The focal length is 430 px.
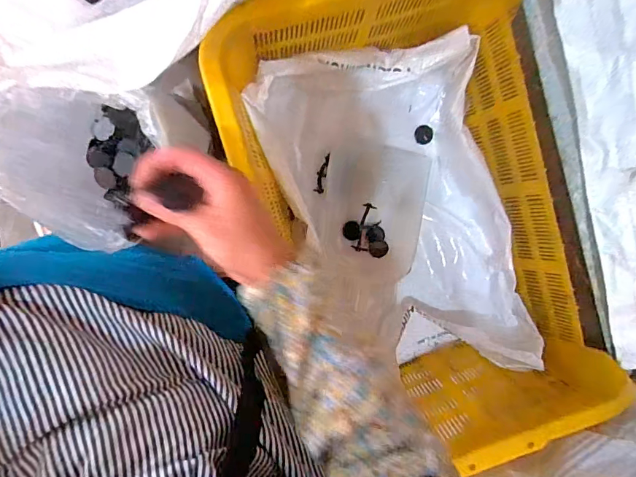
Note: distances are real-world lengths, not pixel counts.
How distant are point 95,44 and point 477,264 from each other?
735 mm

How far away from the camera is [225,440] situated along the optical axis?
14.81 inches

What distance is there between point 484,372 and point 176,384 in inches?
20.70

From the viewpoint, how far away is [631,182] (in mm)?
577

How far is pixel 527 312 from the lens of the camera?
0.764m

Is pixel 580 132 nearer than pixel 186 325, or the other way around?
pixel 186 325

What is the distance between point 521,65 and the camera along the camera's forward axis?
0.619 meters

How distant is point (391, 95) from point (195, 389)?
0.621 meters

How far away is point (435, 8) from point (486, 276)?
0.479 meters

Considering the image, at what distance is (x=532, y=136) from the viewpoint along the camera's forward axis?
0.638m

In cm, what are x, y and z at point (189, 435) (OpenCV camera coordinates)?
(-11.2, 17.1, 37.0)

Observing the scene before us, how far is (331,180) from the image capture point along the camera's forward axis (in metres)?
0.758

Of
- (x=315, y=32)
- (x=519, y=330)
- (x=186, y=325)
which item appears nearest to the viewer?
(x=186, y=325)

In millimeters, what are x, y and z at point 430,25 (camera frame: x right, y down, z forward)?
(170, -322, 638)

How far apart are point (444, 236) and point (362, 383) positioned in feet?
1.744

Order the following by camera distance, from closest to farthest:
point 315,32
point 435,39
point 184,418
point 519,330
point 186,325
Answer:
1. point 184,418
2. point 186,325
3. point 315,32
4. point 435,39
5. point 519,330

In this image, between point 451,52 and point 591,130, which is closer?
point 591,130

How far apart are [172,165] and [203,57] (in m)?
0.216

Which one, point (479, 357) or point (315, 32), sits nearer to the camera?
point (315, 32)

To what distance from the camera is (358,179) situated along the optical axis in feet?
2.541

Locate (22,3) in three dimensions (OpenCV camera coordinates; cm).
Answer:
(-18.2, -14.5, 26.3)

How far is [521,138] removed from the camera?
2.164 ft

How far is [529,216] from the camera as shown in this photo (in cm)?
69.6
